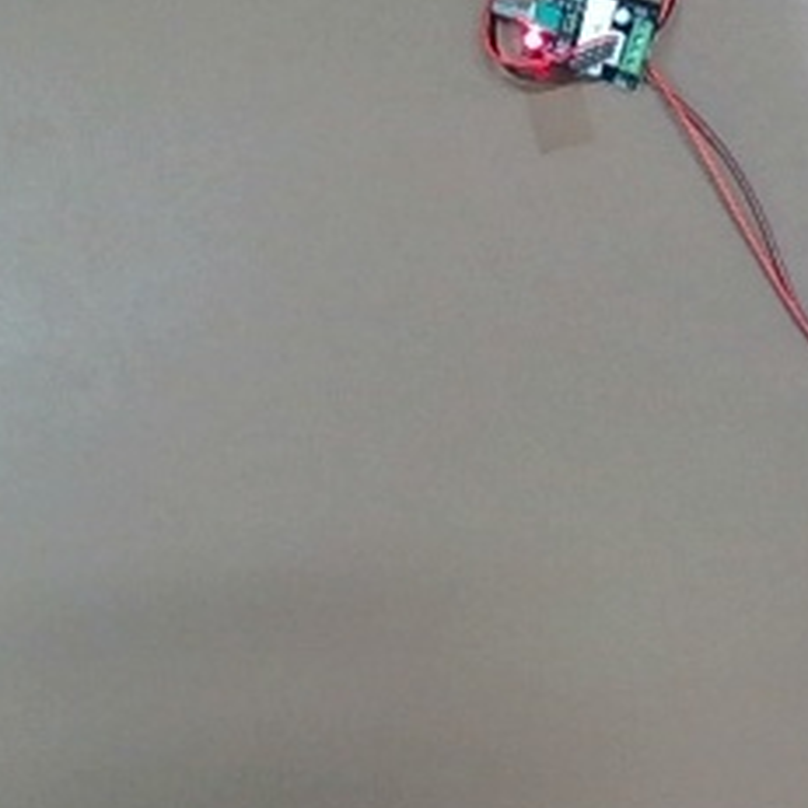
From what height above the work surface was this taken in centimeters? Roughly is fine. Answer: 57 cm
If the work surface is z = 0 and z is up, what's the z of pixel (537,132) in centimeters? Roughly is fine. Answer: 0 cm
